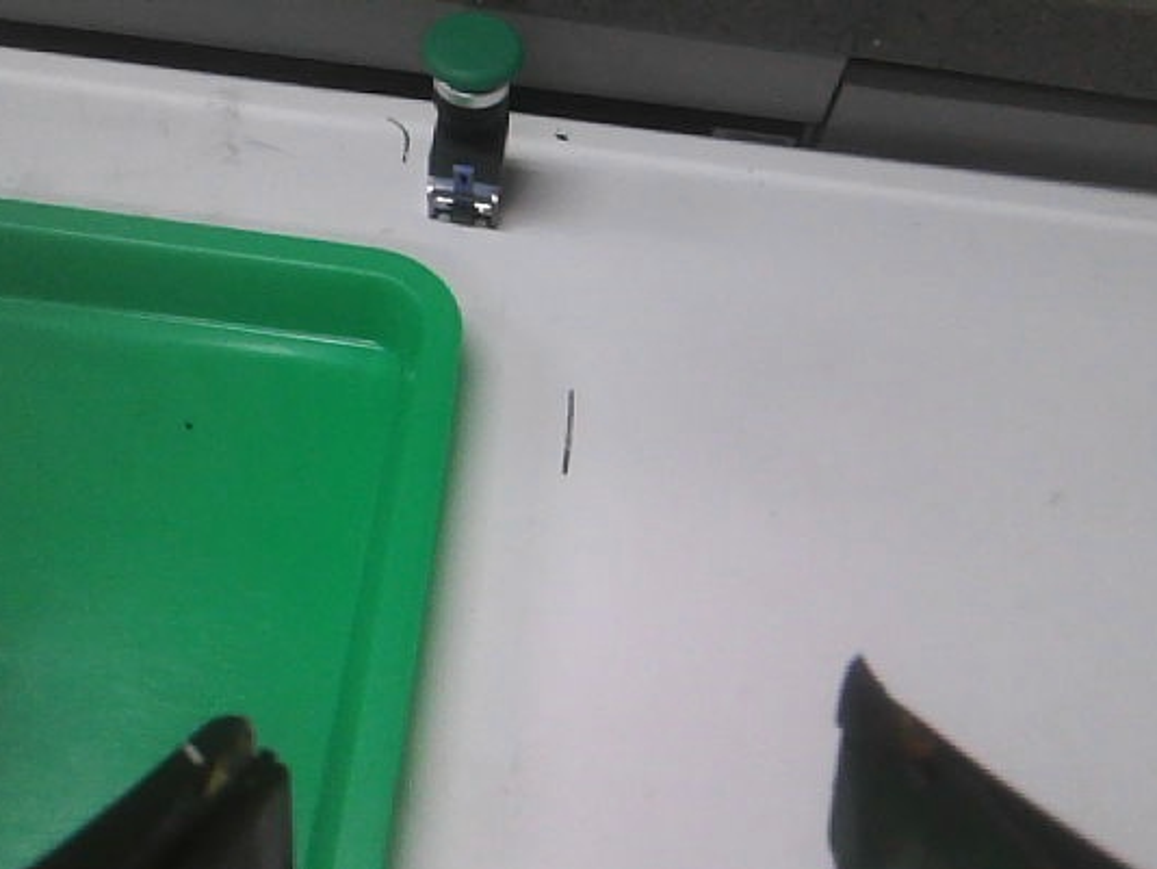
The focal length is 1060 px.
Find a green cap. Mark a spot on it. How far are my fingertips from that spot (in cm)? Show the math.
Where the fingertips would meet: pixel (560, 787), depth ≈ 11.7 cm
Green cap: pixel (475, 53), depth ≈ 38.8 cm
Ahead = object depth - fingertip depth = 38.8 - 11.7 = 27.1 cm
Right of the fingertips ≈ -2.4 cm
Down from the fingertips ≈ -19.2 cm
Straight-line distance = sqrt(ahead^2 + right^2 + down^2) = sqrt(27.1^2 + (-2.4)^2 + (-19.2)^2) = 33.3 cm
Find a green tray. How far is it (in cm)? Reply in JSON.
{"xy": [146, 445], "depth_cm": 37.9}
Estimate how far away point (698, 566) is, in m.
0.379
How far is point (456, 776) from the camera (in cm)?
33.3
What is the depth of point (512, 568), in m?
0.371
